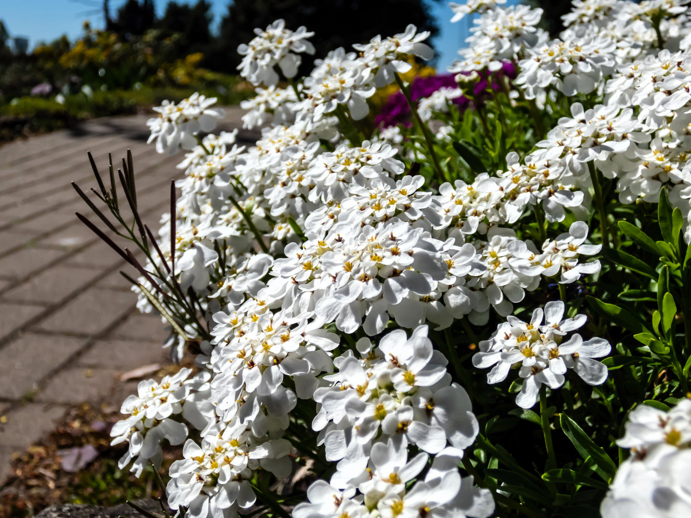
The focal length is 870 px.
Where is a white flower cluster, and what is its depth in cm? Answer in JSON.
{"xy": [542, 351], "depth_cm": 25.3}
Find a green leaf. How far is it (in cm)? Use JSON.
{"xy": [588, 447], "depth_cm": 25.0}
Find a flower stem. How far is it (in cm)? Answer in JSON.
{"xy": [422, 128], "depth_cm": 35.1}
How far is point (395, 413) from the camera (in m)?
0.235
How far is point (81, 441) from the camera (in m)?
0.462
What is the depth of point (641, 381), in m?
0.294
